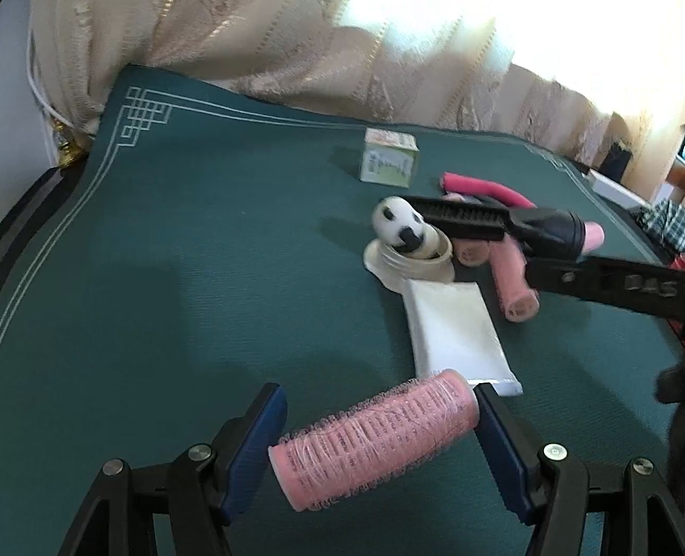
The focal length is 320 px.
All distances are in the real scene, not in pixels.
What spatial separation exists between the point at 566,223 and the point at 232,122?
426 mm

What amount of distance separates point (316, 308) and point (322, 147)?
0.26m

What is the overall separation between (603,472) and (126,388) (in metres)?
0.21

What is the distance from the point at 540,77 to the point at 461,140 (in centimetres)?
23.2

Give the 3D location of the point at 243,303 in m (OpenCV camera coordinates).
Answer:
(-0.061, 0.015, 0.192)

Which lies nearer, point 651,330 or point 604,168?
point 651,330

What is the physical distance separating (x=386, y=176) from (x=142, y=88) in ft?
1.16

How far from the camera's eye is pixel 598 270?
0.11 metres

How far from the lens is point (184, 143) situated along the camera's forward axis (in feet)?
1.18

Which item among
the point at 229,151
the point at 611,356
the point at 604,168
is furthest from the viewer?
the point at 604,168

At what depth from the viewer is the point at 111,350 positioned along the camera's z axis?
0.16m

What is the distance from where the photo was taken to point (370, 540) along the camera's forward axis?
0.10 m

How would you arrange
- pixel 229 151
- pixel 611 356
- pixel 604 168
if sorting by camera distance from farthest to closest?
pixel 604 168, pixel 229 151, pixel 611 356

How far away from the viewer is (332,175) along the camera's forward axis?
0.32 m

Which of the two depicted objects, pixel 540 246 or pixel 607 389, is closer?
pixel 607 389

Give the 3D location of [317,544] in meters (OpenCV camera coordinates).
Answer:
(-0.014, 0.109, 0.099)

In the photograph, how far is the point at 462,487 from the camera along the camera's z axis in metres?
0.12

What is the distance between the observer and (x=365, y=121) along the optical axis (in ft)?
1.56

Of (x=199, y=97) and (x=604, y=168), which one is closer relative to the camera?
(x=199, y=97)

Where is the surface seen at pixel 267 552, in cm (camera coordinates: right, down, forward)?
(-3.5, 11.1, 9.5)

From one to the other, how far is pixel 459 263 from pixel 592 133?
627 mm

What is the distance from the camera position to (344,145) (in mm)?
390

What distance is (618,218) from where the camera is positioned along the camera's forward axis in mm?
373
